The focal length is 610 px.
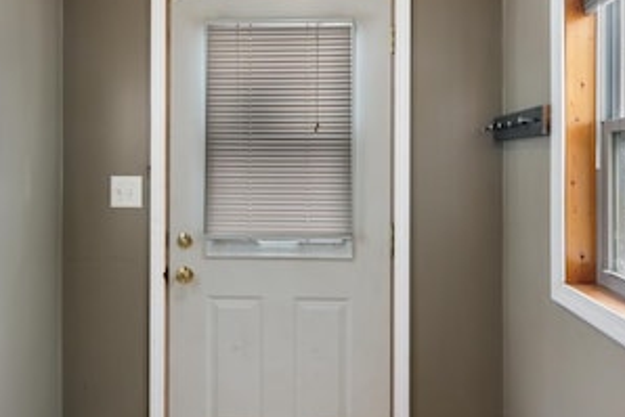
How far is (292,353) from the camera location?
2655 mm

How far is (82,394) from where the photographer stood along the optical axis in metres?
2.69

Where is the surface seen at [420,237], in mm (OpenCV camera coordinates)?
(442, 112, 2555)

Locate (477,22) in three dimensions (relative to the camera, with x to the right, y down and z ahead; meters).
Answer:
(0.68, -0.77, 2.47)

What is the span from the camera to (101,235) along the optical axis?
8.64 feet

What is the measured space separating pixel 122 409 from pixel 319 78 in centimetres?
163

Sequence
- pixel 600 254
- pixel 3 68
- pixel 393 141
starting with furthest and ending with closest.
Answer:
pixel 393 141 > pixel 3 68 > pixel 600 254

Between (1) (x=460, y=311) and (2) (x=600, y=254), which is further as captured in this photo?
(1) (x=460, y=311)

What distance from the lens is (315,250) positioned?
2.60 m

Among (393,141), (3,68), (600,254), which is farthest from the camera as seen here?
(393,141)

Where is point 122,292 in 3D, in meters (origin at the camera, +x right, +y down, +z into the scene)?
(-0.81, 0.35, 2.65)

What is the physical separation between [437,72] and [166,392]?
1770 millimetres

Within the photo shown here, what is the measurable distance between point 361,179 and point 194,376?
3.62 ft

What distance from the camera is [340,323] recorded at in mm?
2630

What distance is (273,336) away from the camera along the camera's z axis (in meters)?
2.65

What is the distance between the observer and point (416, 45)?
98.0 inches

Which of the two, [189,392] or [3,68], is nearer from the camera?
[3,68]

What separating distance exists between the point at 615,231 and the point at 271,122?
1.36 m

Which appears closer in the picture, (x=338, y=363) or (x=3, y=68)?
(x=3, y=68)

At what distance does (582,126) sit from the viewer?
6.00 ft

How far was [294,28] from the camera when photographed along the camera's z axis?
251cm

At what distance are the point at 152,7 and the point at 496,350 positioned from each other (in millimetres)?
2019

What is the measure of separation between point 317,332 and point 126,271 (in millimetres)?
851
